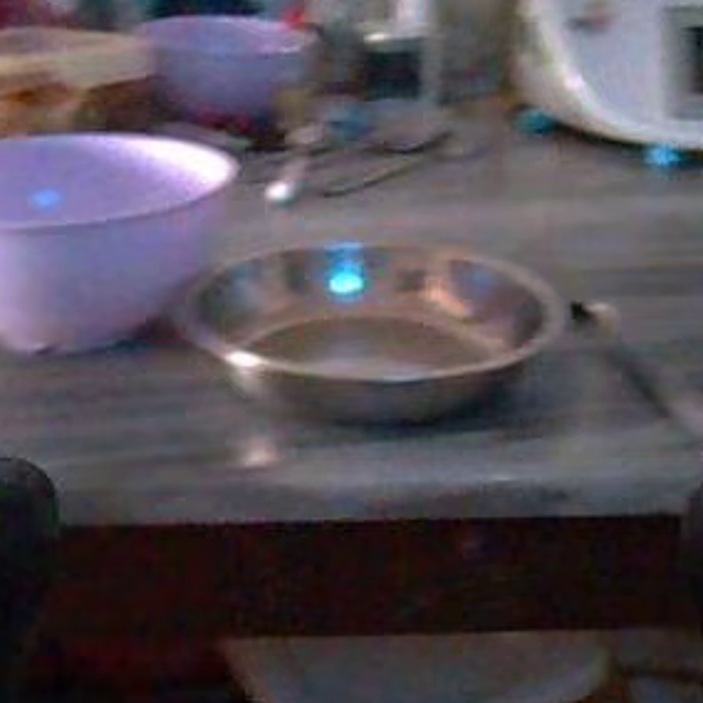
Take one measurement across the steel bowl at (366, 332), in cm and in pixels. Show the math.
Physical span ≈ 13.1 cm
Edge pixels: (184, 332), (560, 332)
Span in pixels = 560 − 184 = 376 px
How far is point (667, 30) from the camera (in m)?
0.645
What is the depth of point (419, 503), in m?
0.314
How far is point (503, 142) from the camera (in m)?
0.703
